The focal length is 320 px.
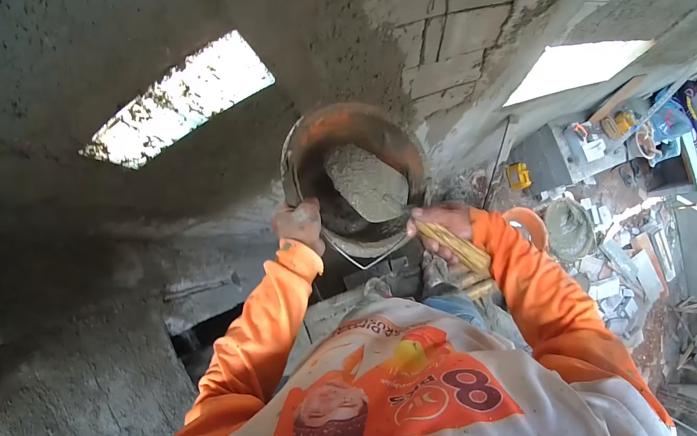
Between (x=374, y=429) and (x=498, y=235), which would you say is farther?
(x=498, y=235)

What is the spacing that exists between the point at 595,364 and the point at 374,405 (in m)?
0.200

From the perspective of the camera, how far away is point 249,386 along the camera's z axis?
12.32 inches

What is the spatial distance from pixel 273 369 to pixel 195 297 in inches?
45.20

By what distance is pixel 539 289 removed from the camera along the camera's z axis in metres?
0.337

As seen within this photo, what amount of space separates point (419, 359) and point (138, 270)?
1144 millimetres

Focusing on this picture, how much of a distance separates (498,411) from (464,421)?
0.027m

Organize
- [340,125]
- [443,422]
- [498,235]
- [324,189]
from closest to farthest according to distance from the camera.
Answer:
1. [443,422]
2. [498,235]
3. [340,125]
4. [324,189]

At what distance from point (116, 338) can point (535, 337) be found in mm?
1082

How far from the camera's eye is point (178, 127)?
57.5 centimetres

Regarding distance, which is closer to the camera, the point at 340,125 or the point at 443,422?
the point at 443,422

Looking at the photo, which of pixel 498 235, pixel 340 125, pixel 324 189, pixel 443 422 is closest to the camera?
pixel 443 422

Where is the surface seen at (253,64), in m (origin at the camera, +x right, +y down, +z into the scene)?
(-0.169, -0.278, 0.511)

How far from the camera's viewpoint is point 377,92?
2.738 ft

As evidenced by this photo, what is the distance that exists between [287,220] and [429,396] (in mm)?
289

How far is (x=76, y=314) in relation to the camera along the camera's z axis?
0.643 m

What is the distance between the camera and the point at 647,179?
247.3 centimetres

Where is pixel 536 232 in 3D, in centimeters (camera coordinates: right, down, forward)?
(73.5, 3.8, 110.5)

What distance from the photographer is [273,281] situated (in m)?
0.370

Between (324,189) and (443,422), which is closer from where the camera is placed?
(443,422)

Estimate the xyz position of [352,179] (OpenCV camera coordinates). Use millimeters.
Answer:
(7, -61, 504)

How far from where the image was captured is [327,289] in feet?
10.585

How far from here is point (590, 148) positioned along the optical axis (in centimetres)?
176.2
